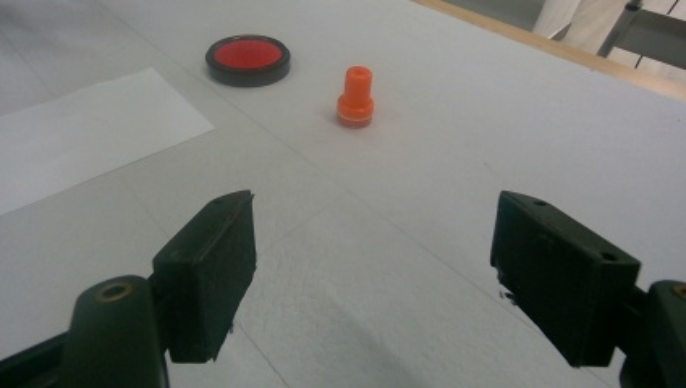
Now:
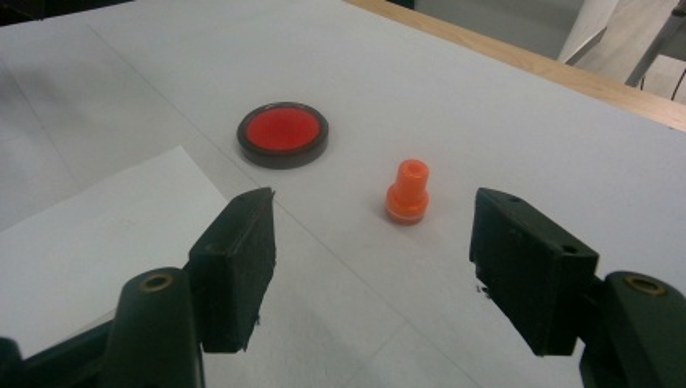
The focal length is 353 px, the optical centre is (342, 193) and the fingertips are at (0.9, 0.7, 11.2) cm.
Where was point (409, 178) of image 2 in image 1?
[355, 80]
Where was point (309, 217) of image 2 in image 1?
[269, 121]
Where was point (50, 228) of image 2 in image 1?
[27, 124]
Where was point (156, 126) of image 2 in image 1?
[128, 53]
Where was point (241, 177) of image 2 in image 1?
[209, 92]
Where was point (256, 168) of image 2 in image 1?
[223, 86]
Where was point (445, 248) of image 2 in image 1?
[387, 144]
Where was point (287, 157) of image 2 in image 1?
[250, 75]
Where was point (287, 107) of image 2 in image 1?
[252, 39]
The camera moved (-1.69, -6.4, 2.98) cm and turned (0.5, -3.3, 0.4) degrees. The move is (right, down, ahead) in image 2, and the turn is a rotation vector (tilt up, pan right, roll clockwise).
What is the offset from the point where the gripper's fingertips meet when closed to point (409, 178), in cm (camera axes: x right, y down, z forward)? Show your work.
Match in image 1: (355, 80)
Lens distortion: small
With the camera's turn undone = (355, 80) rotated by (-0.5, 3.3, -0.4) degrees = (375, 83)
Disparity in y = 83 - 178 = -95 px
Pixels from centre = 83 - 193 = -110 px
Depth = (focal length * move down - pixels from centre * move ahead) / disparity = (353 * (-6.4) - (-110) * 2.98) / (-95) = (-2259.2 - (-327.8)) / (-95) = -1931.4 / (-95) = 20.3 cm
Right of the camera = (x - centre x) * depth / focal length = (409 - 342) * 20.3 / 353 = 3.9 cm
Down from the camera = (y - centre y) * depth / focal length = (178 - 193) * 20.3 / 353 = -0.9 cm
Offset = (right, down, depth) - fingertips = (3.9, -0.9, 20.3) - (0.9, 0.7, 11.2) = (3.0, -1.6, 9.1) cm
If I closed now, would that point be between the fingertips? no
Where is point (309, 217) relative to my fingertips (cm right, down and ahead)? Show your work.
Match in image 1: (269, 121)
Lens distortion: small
With the camera's turn undone = (269, 121) rotated by (-0.5, 3.3, -0.4) degrees = (290, 125)
Disparity in y = 125 - 217 = -92 px
Pixels from centre = 125 - 193 = -68 px
Depth = (focal length * move down - pixels from centre * move ahead) / disparity = (353 * (-6.4) - (-68) * 2.98) / (-92) = (-2259.2 - (-202.64)) / (-92) = -2056.56 / (-92) = 22.4 cm
Right of the camera = (x - centre x) * depth / focal length = (309 - 342) * 22.4 / 353 = -2.1 cm
Down from the camera = (y - centre y) * depth / focal length = (217 - 193) * 22.4 / 353 = 1.5 cm
Offset = (right, down, depth) - fingertips = (-2.1, 1.5, 22.4) - (0.9, 0.7, 11.2) = (-3.0, 0.8, 11.2) cm
If I closed now, would that point be between the fingertips? no
